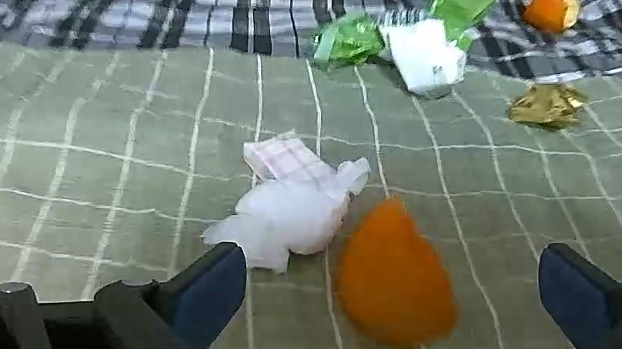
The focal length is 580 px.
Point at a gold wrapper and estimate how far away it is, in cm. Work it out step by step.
Pixel: (548, 104)
Opposite edges: (516, 98), (578, 111)
Size in the image = sqrt((578 - 516)^2 + (111 - 98)^2) = 63 px
True size: about 3.9 cm
Depth = focal length * true size / size in the image = 580 * 3.9 / 63 = 35.9 cm
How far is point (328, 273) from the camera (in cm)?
21.0
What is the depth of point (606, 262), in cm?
24.3
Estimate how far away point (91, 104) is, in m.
0.260
